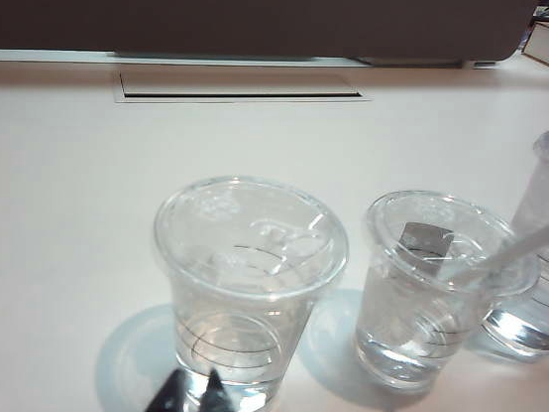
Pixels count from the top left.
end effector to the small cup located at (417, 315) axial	13.2 cm.
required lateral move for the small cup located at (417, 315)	Right.
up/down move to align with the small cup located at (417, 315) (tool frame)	Down: 10.0 cm.
